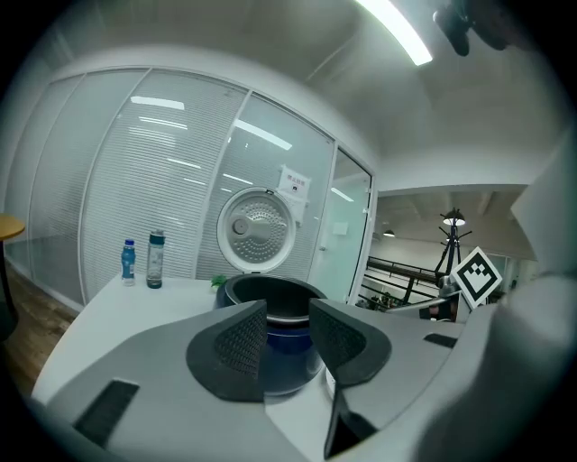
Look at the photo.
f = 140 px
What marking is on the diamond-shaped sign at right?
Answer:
It has a black-and-white square marker pattern.
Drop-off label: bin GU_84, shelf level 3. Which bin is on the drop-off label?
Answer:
The drop-off label says bin GU_84.
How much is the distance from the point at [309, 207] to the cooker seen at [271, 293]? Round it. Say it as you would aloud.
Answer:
one hundred ten centimetres
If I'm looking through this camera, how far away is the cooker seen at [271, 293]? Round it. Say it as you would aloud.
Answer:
forty centimetres
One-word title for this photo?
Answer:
Cooker
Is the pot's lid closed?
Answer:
No, it's open.
